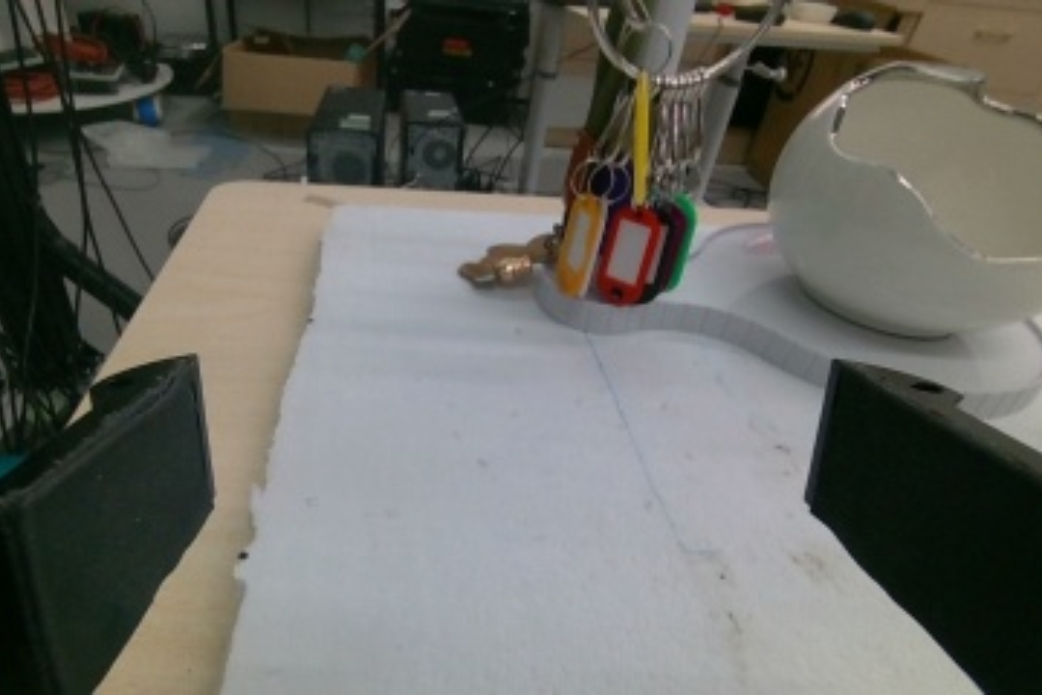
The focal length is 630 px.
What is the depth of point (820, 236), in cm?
28.4
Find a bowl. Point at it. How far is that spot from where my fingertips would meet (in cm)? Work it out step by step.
Where the fingertips would meet: at (499, 388), depth ≈ 11.4 cm
Bowl: at (861, 221), depth ≈ 26.6 cm
Forward = object depth - fingertip depth = 26.6 - 11.4 = 15.2 cm
Right of the fingertips ≈ 16.8 cm
Down from the fingertips ≈ -6.1 cm
Distance = sqrt(forward^2 + right^2 + down^2) = sqrt(15.2^2 + 16.8^2 + (-6.1)^2) = 23.5 cm
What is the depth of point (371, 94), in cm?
171.6
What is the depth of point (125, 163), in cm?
209.5
